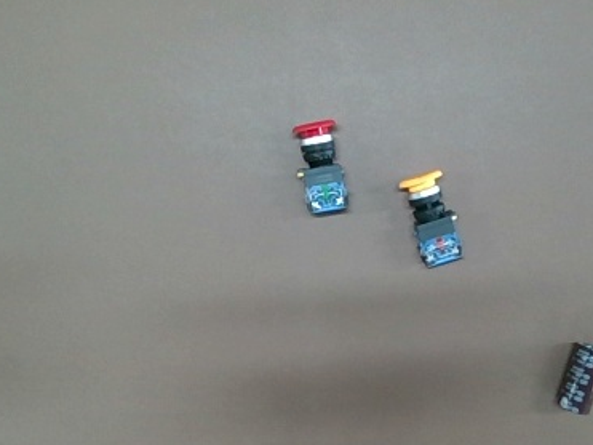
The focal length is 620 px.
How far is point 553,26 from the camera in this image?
539mm

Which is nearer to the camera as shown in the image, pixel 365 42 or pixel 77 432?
pixel 365 42

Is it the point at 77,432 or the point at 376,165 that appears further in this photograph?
the point at 77,432

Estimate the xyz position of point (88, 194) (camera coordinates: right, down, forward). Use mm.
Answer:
(-189, -24, 585)

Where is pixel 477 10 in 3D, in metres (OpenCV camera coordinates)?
(0.157, -0.182, 0.544)

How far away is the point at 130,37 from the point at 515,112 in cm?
34.6

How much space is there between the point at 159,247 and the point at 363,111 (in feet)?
0.735

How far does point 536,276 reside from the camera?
0.554 metres

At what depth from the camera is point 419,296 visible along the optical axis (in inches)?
22.24

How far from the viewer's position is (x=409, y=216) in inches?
22.09

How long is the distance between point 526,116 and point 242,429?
39.4 cm

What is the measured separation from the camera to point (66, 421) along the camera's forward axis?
0.603 m

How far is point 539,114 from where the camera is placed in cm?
54.5

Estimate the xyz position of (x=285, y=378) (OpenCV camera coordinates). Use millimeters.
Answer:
(-10, 149, 581)

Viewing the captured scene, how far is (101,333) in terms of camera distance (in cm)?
59.3

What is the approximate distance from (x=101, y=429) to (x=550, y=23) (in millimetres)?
560

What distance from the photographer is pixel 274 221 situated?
572 millimetres

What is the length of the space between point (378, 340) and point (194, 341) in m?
0.174

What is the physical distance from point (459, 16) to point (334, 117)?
13.8 cm

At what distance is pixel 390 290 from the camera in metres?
0.567
